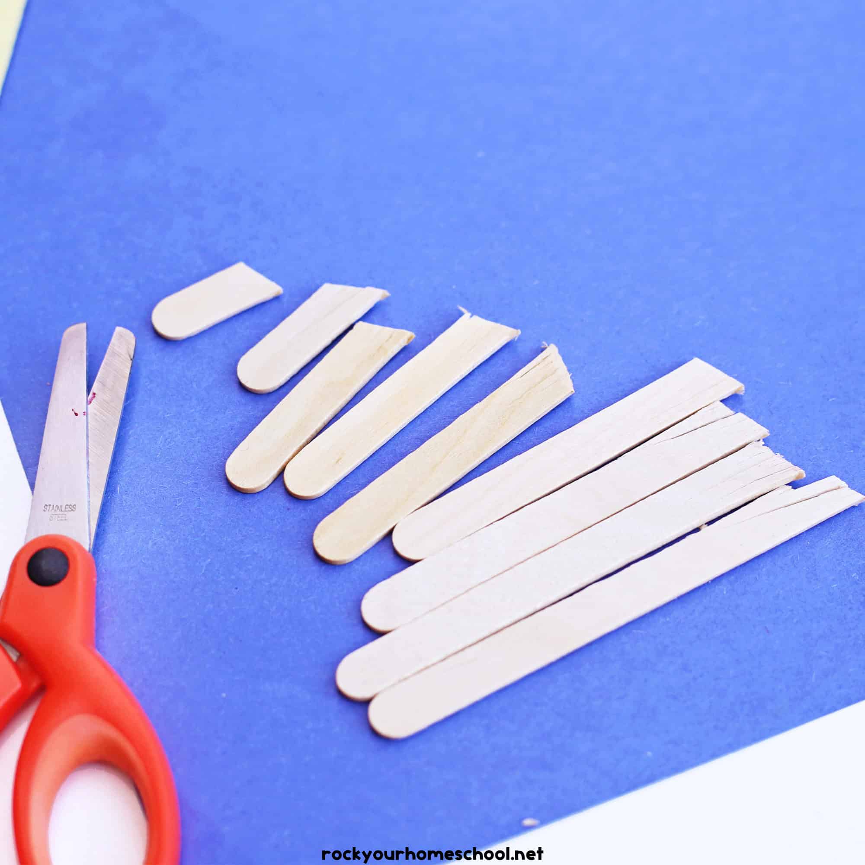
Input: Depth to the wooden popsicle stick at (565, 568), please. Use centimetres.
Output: I'd say 27.6 centimetres.
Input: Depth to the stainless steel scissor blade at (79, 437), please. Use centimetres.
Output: I'd say 28.9 centimetres.
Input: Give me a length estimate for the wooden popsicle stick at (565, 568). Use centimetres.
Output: I'd put the wooden popsicle stick at (565, 568) at 10.0 centimetres.
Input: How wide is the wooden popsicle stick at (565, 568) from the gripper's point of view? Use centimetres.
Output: About 1.0 centimetres across.
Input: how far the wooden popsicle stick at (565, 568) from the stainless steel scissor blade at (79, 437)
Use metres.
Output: The distance is about 0.105 metres.
